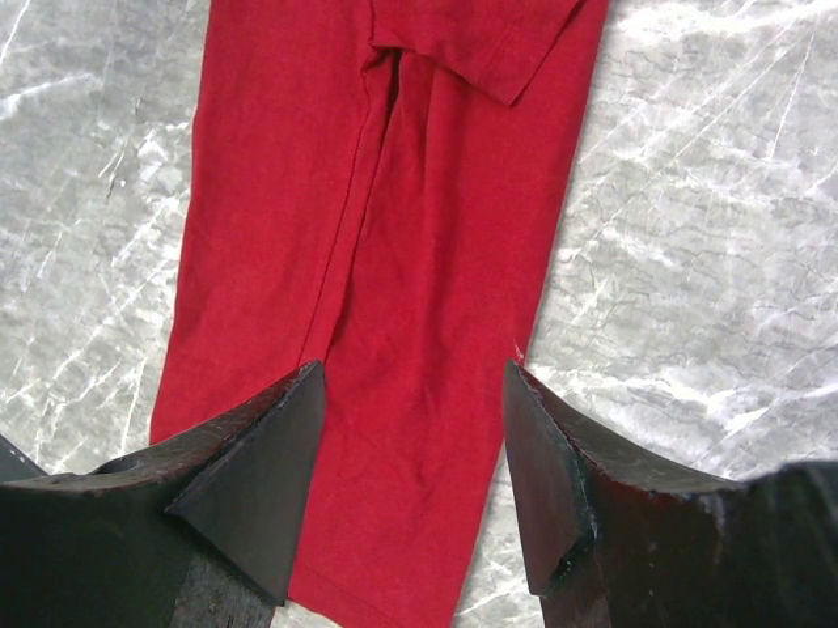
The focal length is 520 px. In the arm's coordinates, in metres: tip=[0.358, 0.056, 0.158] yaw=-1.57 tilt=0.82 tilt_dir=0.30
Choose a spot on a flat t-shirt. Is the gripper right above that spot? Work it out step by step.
Flat t-shirt: at (394, 250)
Where the gripper would land: (501, 320)
Gap right in the image ≈ -0.062 m
Gap up in the image ≈ 0.038 m
Image right, in the arm's axes = (cos(yaw), sin(yaw)) = (cos(-1.57), sin(-1.57)) = (0.001, -1.000)
Image up, in the arm's axes = (-sin(yaw), cos(yaw)) = (1.000, 0.001)
Move = gap right * image right + gap up * image up = -0.062 * (0.001, -1.000) + 0.038 * (1.000, 0.001) = (0.038, 0.062) m
Target = tip + move = (0.358, 0.056) + (0.038, 0.062) = (0.396, 0.118) m
Distance to move = sqrt(0.038^2 + 0.062^2) = 0.073 m
Lined up (within 0.02 m)? 0.073 >= 0.02, so no
